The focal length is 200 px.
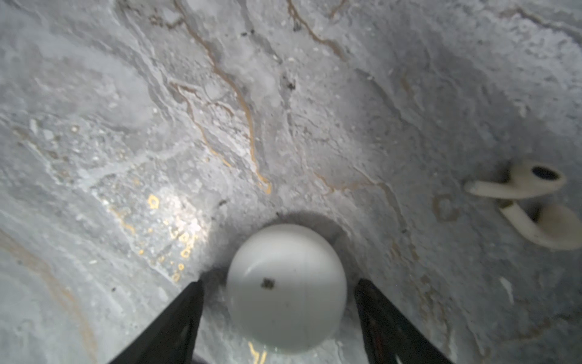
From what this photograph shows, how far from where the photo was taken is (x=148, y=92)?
9.0 centimetres

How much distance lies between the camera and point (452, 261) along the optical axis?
9.8 centimetres

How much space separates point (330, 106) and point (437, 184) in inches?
2.40

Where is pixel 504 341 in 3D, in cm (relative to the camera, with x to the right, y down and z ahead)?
(11.2, 7.7, 10.1)

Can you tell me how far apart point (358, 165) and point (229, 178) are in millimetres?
59

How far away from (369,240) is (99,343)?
0.139 meters

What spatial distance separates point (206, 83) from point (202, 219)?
0.057m

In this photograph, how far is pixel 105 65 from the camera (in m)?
0.089

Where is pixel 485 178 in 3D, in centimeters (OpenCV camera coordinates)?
(9.6, 0.1, 9.5)

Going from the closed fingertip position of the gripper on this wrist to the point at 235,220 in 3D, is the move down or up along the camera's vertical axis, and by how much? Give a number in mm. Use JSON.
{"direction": "up", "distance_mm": 31}

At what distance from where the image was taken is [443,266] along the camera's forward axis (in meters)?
0.098

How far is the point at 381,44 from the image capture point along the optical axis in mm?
90

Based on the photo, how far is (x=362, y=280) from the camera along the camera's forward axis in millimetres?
94

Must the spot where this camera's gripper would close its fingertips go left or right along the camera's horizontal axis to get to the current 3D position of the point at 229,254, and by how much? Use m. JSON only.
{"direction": "left", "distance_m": 0.023}

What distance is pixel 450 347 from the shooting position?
0.332ft

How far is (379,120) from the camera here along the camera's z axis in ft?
0.303

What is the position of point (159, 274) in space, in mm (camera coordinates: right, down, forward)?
(-57, 44, 96)

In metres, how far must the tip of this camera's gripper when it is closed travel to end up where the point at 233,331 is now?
0.030

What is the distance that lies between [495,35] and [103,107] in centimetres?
17.6

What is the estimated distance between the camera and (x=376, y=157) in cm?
9.4

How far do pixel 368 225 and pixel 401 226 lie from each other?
0.016 meters

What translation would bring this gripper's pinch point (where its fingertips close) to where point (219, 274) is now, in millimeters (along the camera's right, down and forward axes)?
(-28, -7, 3)
